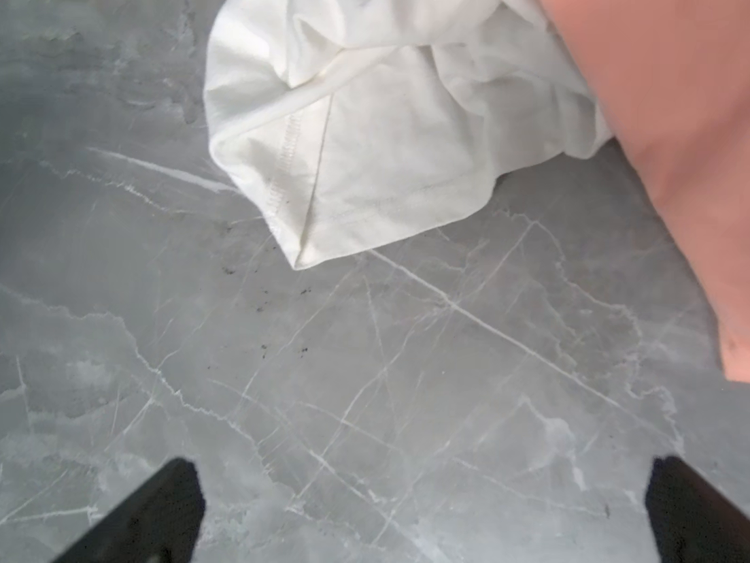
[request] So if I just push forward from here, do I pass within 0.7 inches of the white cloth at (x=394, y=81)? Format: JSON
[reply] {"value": false}
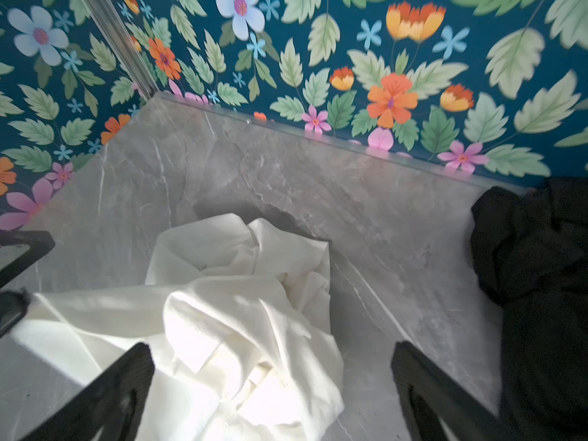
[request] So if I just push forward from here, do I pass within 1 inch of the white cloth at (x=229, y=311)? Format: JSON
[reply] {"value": false}
